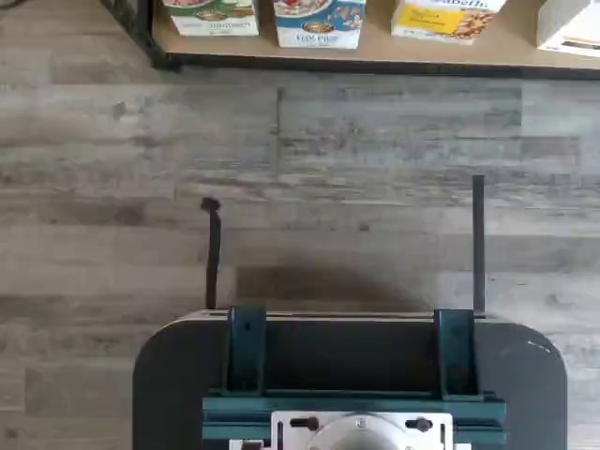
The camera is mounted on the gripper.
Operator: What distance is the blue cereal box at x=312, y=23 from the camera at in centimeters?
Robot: 82.0
